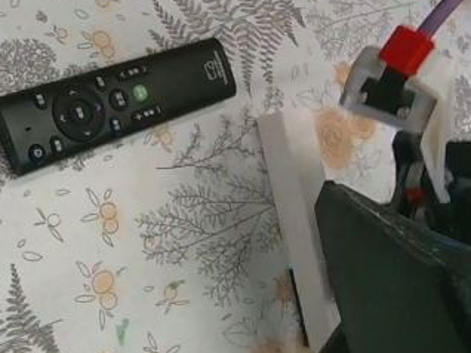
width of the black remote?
3.7 centimeters
